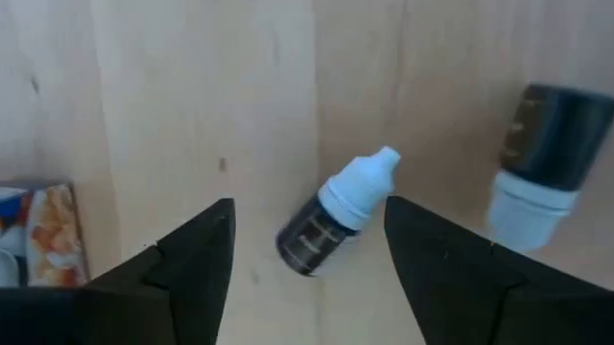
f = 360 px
1. is it lined up with the small bottle at (332,217) within 0.02m or not
(yes/no)
yes
2. The white cap at (353,192) sits on which side of the fingers, left or right?
right
